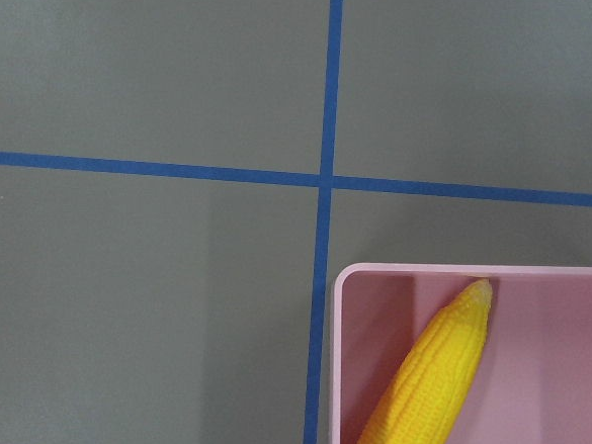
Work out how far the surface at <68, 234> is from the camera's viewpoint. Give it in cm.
35.6 cm
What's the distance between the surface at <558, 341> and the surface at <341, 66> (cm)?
27.1 cm
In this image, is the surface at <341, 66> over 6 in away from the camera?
yes
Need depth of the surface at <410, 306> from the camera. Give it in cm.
35.9 cm
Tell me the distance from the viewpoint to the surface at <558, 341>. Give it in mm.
361 mm
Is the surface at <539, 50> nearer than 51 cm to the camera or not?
yes
